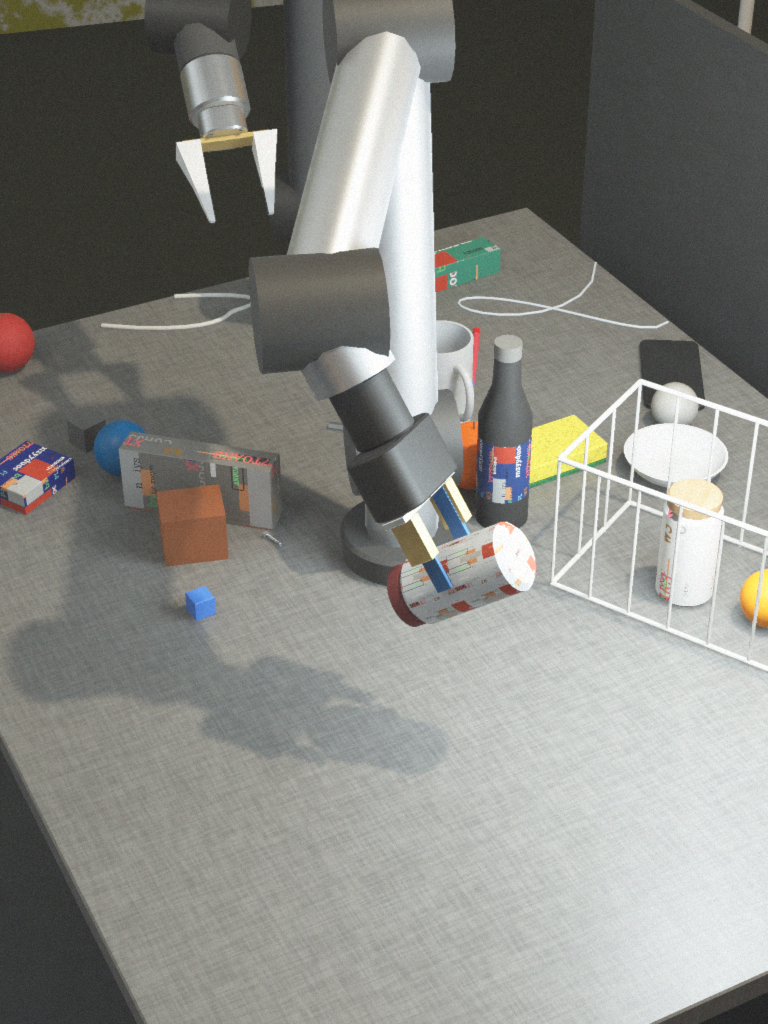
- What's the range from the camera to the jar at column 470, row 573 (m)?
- 1.64 meters
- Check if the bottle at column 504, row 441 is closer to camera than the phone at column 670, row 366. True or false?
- True
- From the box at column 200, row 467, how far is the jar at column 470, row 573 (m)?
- 0.51 meters
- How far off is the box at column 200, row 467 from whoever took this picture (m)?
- 2.05 meters
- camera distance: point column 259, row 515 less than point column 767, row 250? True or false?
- True
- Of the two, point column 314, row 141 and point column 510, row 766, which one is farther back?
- Point column 314, row 141
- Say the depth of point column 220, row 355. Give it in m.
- 2.38 meters
